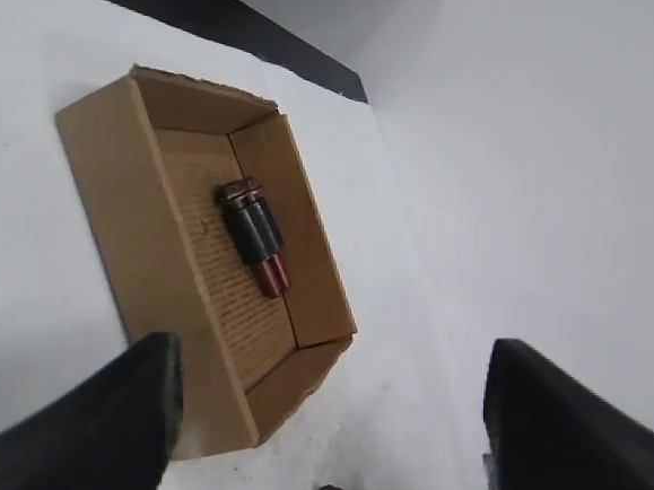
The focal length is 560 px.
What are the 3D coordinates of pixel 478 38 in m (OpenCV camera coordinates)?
(0.207, -0.282, 0.756)

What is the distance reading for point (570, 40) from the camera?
2.353 feet

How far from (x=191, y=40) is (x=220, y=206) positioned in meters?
0.122

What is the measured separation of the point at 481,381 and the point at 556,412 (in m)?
0.765

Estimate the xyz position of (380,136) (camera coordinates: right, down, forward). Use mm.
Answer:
(77, -159, 805)

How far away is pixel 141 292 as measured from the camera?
8.58 inches

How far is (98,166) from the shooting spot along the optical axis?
0.704 feet

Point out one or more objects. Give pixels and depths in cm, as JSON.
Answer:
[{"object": "box", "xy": [94, 175], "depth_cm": 21.6}]

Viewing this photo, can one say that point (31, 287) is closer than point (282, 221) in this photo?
Yes

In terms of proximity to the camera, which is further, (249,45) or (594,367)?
(594,367)

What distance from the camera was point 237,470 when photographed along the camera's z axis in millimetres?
276

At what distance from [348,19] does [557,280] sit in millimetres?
477

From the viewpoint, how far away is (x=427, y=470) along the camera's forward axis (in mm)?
542

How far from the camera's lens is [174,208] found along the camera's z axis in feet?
0.696

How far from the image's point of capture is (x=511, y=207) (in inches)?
30.44

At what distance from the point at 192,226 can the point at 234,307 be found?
51 millimetres

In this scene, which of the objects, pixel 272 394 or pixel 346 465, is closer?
pixel 272 394

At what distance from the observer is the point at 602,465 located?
0.075m
